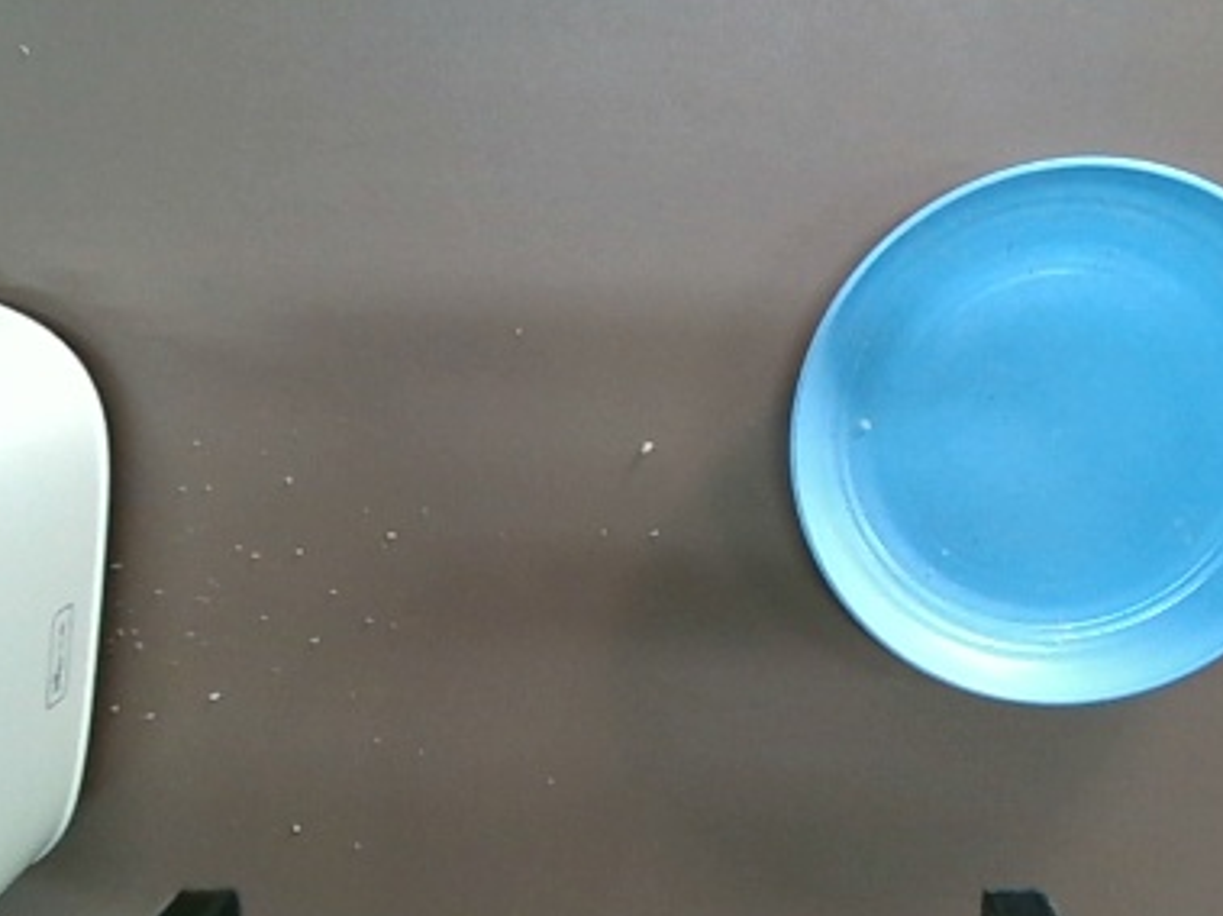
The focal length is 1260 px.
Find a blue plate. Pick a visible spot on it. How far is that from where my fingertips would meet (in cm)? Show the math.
Where the fingertips would meet: pixel (616, 915), depth ≈ 16.4 cm
Blue plate: pixel (1076, 414), depth ≈ 45.4 cm
Forward = object depth - fingertip depth = 45.4 - 16.4 = 29.0 cm
Right of the fingertips ≈ 14.9 cm
Down from the fingertips ≈ -7.2 cm
Total distance = √(forward² + right² + down²) = √(29.0² + 14.9² + (-7.2)²) = 33.4 cm
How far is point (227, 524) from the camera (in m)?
0.472
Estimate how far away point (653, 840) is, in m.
0.504
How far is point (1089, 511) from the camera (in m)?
0.462
